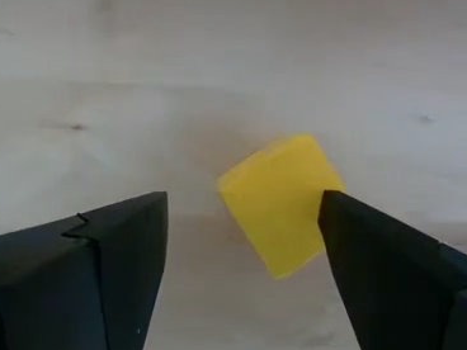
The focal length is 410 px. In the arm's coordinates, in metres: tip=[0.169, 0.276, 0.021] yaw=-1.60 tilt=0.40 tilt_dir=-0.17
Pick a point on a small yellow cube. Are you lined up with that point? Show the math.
Small yellow cube: pixel (274, 218)
Spot straight below the gripper: (243, 208)
Error right in the picture ≈ 0.008 m
Error up in the picture ≈ -0.003 m
Picture right, in the arm's axes = (cos(yaw), sin(yaw)) = (cos(-1.60), sin(-1.60)) = (-0.029, -1.000)
Picture up, in the arm's axes = (-sin(yaw), cos(yaw)) = (1.000, -0.029)
Move = error right · picture right + error up · picture up = 0.008 · (-0.029, -1.000) + (-0.003) · (1.000, -0.029) = (-0.003, -0.008) m
New position = tip + move = (0.169, 0.276) + (-0.003, -0.008) = (0.166, 0.268) m
Length of the move = √((-0.003)² + (-0.008)²) = 0.009 m
Lined up (within 0.02 m)? 0.009 < 0.02, so yes
